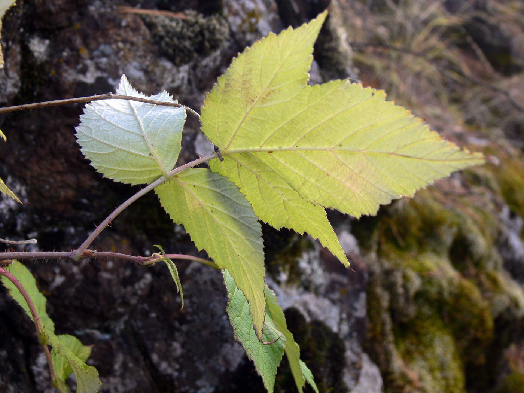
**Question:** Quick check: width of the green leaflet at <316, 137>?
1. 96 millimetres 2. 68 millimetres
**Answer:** 2.

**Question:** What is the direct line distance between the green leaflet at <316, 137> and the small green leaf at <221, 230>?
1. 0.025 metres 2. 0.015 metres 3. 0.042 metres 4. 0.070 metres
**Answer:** 3.

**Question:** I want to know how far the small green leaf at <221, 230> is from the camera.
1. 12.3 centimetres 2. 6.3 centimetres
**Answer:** 1.

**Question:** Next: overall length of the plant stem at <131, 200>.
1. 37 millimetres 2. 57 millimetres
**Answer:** 2.

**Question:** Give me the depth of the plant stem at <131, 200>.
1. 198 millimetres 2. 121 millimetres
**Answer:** 2.

